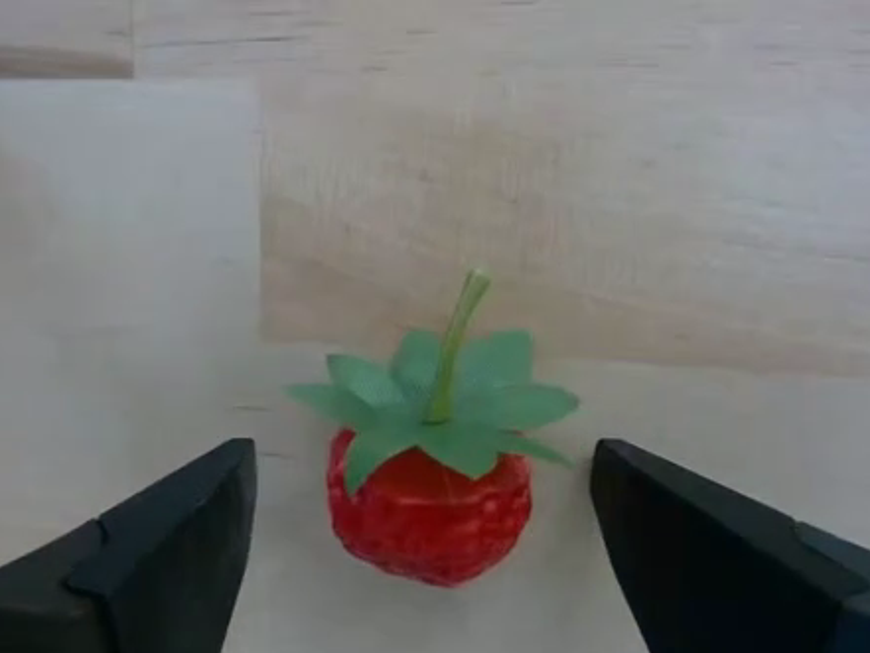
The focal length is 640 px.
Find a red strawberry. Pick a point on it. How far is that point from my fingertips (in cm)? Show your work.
Where the fingertips would meet: pixel (439, 473), depth ≈ 11.0 cm
Red strawberry: pixel (431, 507), depth ≈ 8.6 cm
Ahead = object depth - fingertip depth = 8.6 - 11.0 = -2.4 cm
Right of the fingertips ≈ -0.3 cm
Down from the fingertips ≈ 0.1 cm
Total distance = √(ahead² + right² + down²) = √((-2.4)² + (-0.3)² + 0.1²) = 2.4 cm
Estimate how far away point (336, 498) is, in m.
0.09
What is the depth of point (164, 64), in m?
0.10
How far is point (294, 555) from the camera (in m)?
0.12
